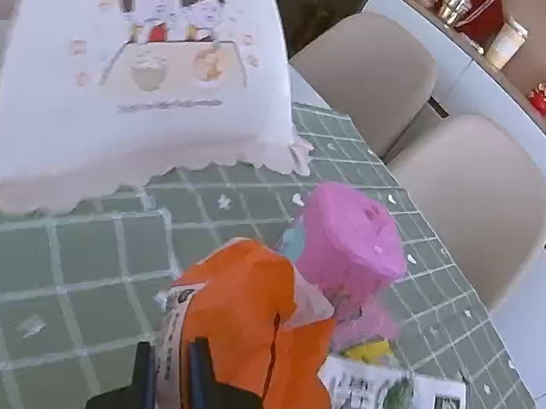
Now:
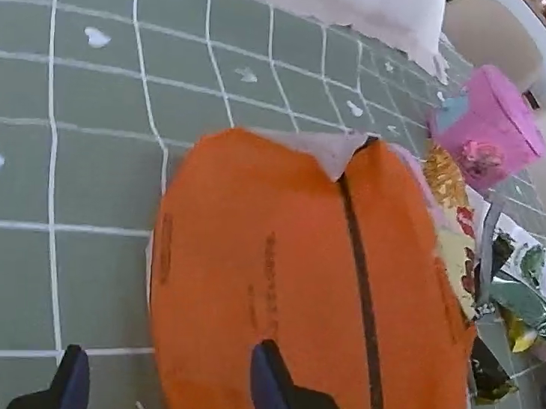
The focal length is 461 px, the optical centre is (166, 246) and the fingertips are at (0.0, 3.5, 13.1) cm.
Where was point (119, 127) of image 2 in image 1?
out of view
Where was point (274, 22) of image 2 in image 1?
[58, 239]
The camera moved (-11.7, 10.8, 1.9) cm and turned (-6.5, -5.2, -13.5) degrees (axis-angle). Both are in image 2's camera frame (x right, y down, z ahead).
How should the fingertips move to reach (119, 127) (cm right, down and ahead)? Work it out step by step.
Match in image 1: out of view, so can't triangulate
Estimated depth: about 20.9 cm
Right of the camera = (x - centre x) * depth / focal length = (119 - 166) * 20.9 / 461 = -2.1 cm
Down from the camera = (y - centre y) * depth / focal length = (127 - 246) * 20.9 / 461 = -5.4 cm
Offset = (right, down, depth) - fingertips = (-2.1, -5.4, 20.9) - (0.0, 3.5, 13.1) = (-2.1, -8.9, 7.8) cm
Between the fingers? no
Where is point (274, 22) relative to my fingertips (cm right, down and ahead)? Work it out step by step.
Match in image 1: (58, 239)
Lens distortion: too large to triangulate
Estimated depth: about 29.7 cm
Right of the camera: about 7.7 cm
Down from the camera: about -16.1 cm
Offset = (right, down, depth) - fingertips = (7.7, -16.1, 29.7) - (0.0, 3.5, 13.1) = (7.7, -19.6, 16.6) cm
Between the fingers? no
